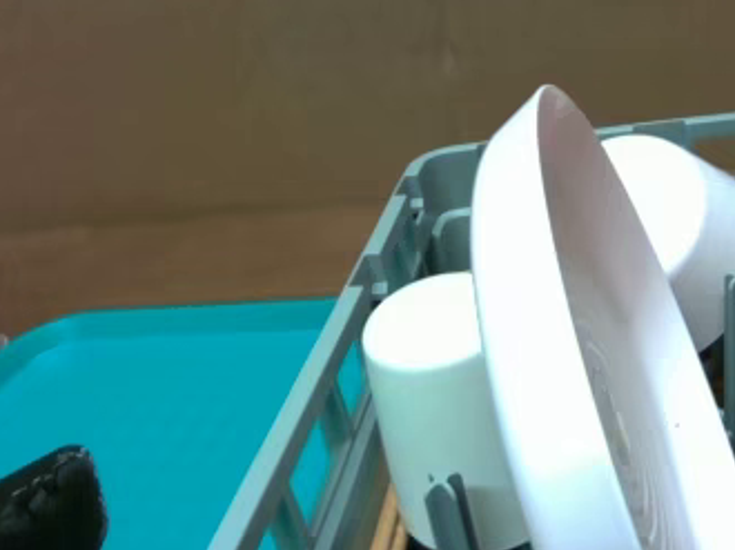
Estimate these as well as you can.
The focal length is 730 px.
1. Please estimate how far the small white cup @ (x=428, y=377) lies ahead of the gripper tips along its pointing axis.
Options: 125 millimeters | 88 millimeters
125 millimeters
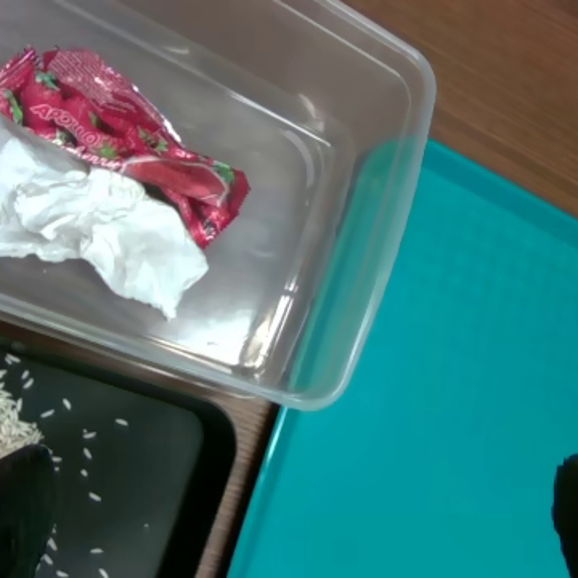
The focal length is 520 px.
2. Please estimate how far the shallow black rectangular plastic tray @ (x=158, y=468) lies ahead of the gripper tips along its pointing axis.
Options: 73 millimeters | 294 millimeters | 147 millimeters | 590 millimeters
147 millimeters
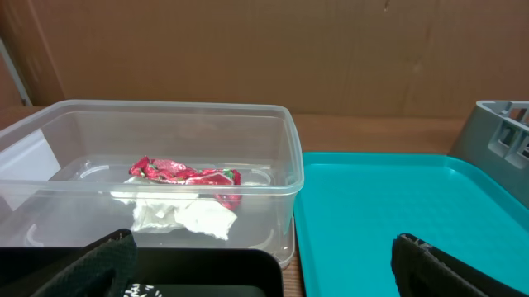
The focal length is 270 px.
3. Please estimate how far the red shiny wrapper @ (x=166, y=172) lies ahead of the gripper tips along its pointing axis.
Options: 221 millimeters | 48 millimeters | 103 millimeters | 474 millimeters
221 millimeters
